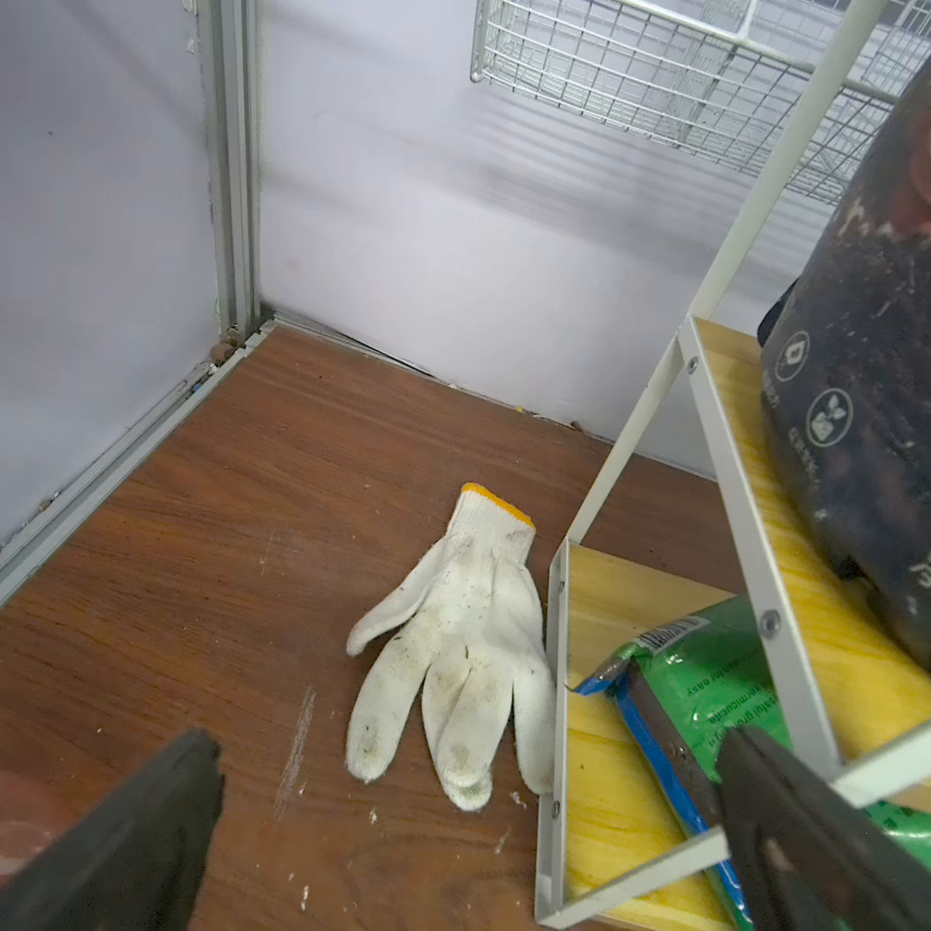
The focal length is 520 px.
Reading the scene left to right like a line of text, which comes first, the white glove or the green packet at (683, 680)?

the white glove

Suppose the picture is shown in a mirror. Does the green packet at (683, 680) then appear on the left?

yes

